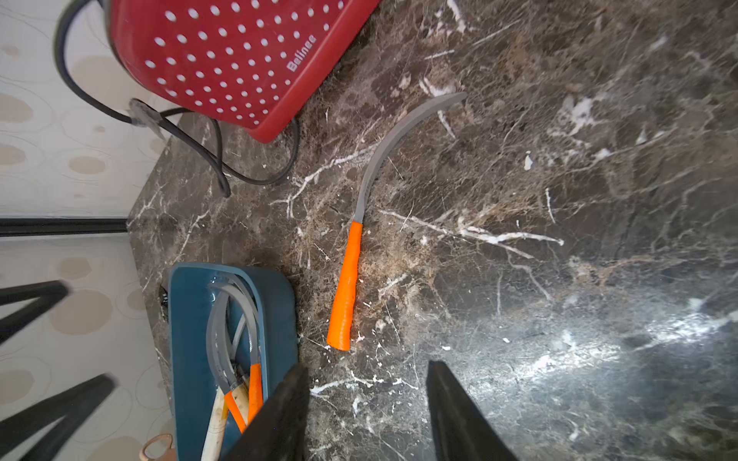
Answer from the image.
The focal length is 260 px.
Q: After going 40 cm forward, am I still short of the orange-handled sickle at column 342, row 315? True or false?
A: False.
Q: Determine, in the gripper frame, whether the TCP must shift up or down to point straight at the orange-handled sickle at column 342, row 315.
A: Shift down.
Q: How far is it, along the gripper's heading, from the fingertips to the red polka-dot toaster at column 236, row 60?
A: Approx. 9.3 in.
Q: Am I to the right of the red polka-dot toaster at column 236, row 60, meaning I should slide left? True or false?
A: True.
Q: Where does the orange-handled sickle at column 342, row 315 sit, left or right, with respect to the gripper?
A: That's left.
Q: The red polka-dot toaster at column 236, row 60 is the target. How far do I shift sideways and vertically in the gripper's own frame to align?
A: It's 5.3 in to the left and 4.5 in up in the gripper's frame.
